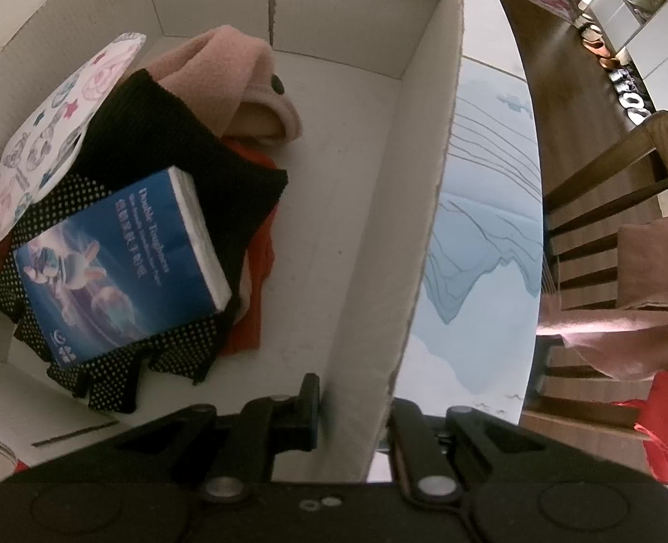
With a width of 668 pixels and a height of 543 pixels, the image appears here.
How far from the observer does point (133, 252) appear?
10.2 centimetres

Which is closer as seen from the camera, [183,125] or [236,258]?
[183,125]

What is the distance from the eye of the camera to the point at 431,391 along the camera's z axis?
0.179 m

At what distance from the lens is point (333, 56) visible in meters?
0.219

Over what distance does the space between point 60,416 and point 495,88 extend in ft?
1.186

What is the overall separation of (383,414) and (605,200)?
160.1cm

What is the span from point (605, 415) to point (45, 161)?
0.584m

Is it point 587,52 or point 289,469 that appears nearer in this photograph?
point 289,469

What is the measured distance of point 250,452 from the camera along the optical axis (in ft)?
0.211

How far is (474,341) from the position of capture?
0.618ft

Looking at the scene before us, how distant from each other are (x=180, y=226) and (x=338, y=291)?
0.096 m

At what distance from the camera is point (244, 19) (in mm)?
198

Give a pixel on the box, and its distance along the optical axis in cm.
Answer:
[418, 239], 8.7 cm

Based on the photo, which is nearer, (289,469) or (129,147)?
(129,147)

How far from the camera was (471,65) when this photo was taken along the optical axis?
0.251 m

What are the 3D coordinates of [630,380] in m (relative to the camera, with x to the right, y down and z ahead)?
(0.387, 0.132, 0.335)

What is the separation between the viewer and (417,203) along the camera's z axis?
99 millimetres

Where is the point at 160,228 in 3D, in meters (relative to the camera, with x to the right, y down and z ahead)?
(-0.054, -0.014, 0.104)
